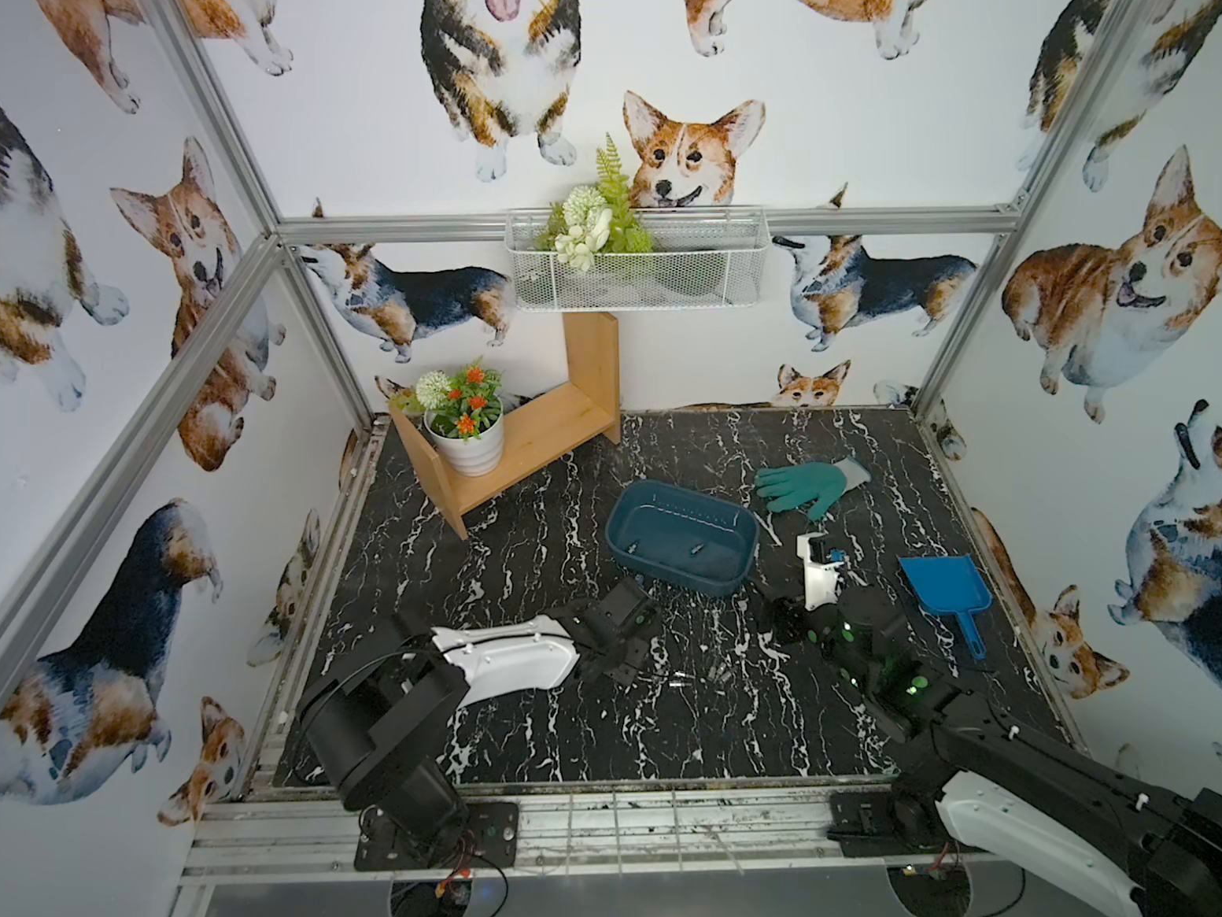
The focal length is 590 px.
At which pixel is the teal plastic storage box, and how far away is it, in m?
(687, 539), 1.049 m
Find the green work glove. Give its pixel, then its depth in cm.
(786, 488), 109.8 cm
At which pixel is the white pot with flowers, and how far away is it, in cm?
(463, 414), 94.4 cm
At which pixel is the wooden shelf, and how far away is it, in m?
(541, 431), 1.138 m
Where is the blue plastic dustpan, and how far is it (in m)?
(945, 585), 0.978 m
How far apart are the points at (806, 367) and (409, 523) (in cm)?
83.8
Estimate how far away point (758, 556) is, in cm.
102.1
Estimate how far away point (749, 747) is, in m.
0.821
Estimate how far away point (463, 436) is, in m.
0.946
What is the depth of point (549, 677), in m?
0.617
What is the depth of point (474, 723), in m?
0.849
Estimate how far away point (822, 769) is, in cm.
80.6
